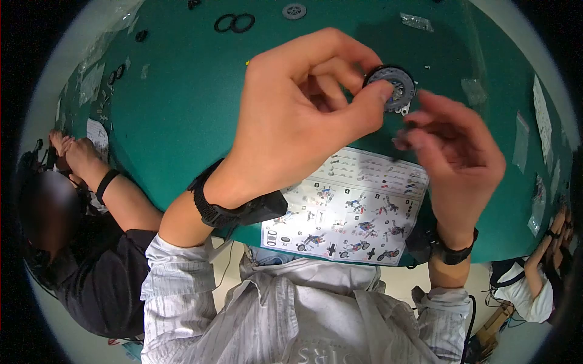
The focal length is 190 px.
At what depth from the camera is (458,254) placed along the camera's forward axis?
162mm

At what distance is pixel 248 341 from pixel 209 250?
0.562 metres

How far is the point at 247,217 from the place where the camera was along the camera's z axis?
204mm

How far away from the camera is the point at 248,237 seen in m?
0.280

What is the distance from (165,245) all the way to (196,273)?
0.201 ft

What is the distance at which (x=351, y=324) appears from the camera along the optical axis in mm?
244

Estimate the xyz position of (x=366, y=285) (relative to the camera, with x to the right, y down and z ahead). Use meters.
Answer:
(0.154, 0.222, 0.394)

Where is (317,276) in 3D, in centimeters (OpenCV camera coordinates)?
(3.2, 17.3, 36.3)

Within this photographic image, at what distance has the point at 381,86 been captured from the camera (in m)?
0.091

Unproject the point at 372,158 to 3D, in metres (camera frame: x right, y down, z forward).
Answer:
(0.091, -0.045, 0.229)

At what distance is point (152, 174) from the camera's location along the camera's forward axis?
25.3 cm

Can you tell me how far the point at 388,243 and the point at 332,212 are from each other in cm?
10.9

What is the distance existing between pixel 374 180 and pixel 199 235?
0.248 meters

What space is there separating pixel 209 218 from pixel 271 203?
0.228 feet

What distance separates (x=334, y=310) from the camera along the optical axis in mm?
275

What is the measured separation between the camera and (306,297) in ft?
1.009

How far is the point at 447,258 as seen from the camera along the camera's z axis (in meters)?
0.176
